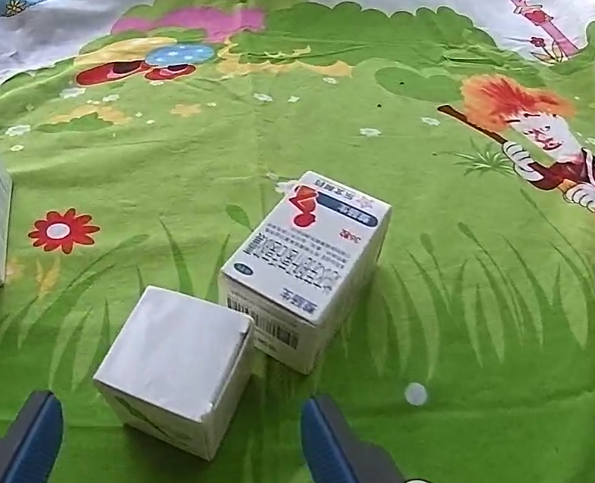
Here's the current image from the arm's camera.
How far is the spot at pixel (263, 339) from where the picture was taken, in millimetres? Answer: Around 174 millimetres
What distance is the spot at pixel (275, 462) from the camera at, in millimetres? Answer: Around 157 millimetres
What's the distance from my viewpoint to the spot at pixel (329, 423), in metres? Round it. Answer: Around 0.10 metres
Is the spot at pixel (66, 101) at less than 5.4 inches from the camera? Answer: No
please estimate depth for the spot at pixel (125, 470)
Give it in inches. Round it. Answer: Around 6 inches
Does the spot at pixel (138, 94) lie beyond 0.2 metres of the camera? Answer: Yes
